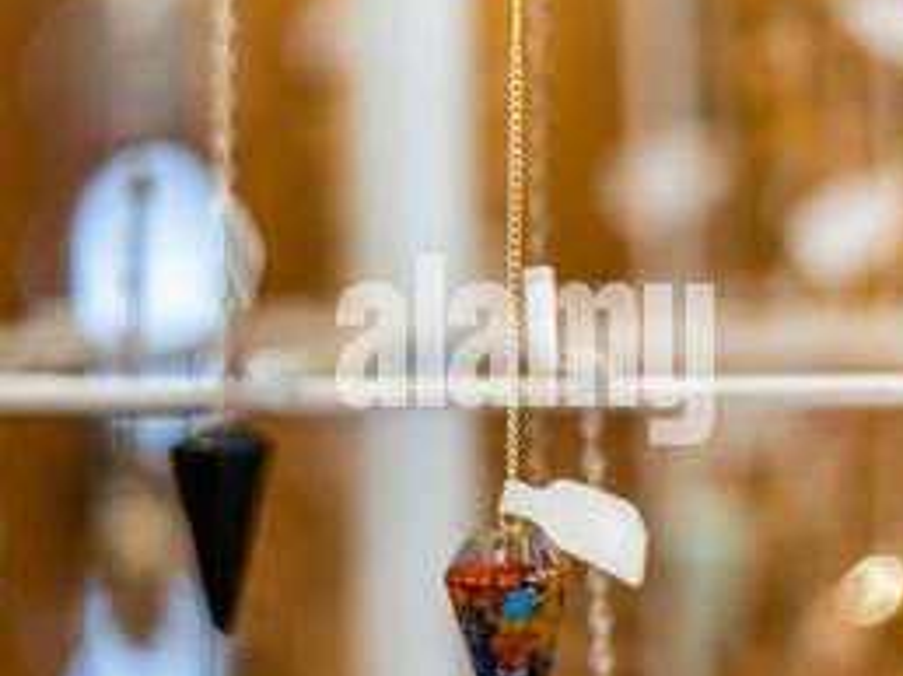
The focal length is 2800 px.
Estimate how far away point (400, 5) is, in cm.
59.5
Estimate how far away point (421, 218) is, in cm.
57.8
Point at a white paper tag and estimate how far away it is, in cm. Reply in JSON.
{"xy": [586, 523], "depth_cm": 43.3}
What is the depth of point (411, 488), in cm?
57.1
